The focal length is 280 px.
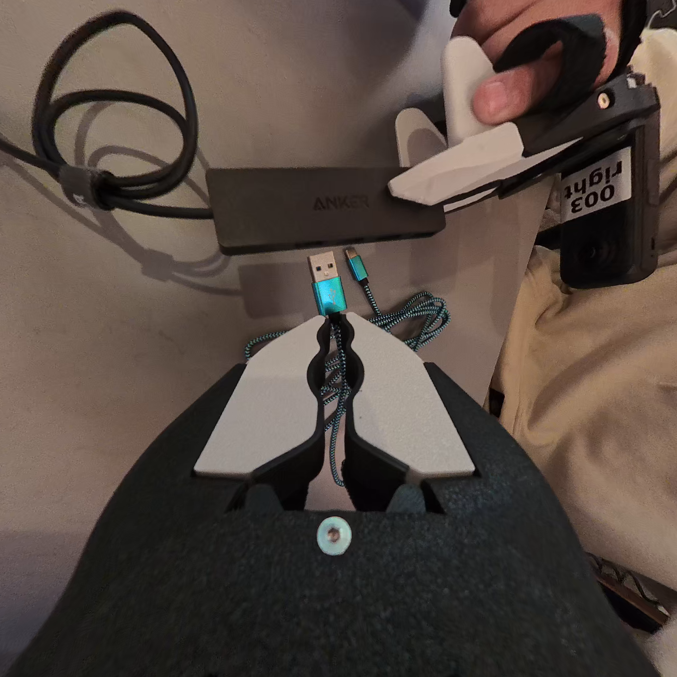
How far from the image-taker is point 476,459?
66mm

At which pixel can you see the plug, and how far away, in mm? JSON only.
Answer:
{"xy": [327, 289], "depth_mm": 137}

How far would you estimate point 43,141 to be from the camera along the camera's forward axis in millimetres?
138

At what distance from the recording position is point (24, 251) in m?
0.147

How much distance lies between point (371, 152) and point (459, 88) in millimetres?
104

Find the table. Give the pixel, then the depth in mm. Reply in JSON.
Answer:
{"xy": [110, 348], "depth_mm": 164}

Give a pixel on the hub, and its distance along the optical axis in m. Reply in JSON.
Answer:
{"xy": [326, 205], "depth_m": 0.124}

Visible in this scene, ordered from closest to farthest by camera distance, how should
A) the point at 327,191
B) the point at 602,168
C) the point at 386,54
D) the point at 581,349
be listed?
the point at 327,191 → the point at 602,168 → the point at 386,54 → the point at 581,349

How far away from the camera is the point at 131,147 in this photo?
0.161 metres

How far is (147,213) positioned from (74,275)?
0.249 feet

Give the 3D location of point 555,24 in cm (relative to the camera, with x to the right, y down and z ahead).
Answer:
(8.0, -11.6, 10.5)

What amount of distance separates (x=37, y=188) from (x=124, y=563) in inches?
7.60

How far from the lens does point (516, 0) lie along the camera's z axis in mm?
129

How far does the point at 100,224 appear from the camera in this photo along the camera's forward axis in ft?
0.518

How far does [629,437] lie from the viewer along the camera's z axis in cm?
31.0

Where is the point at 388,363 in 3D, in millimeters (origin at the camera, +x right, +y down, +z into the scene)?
(17, 8, 95)

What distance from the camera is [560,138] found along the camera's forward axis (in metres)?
0.119

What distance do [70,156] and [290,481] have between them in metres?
0.202

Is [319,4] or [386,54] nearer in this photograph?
[319,4]

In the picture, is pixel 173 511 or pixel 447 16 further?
pixel 447 16
